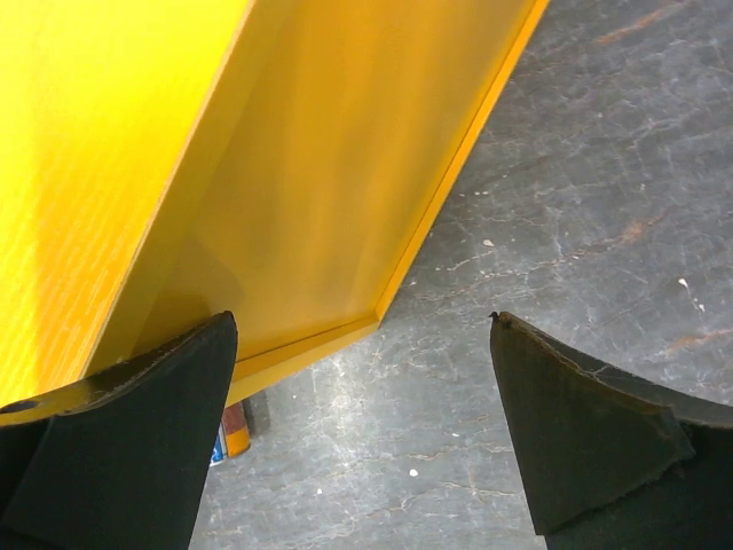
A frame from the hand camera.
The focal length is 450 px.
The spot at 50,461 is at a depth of 6 cm.
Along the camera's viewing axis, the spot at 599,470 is 8 cm out.
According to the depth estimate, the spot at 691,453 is 6 cm from the camera.
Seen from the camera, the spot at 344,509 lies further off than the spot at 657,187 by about 6 cm.
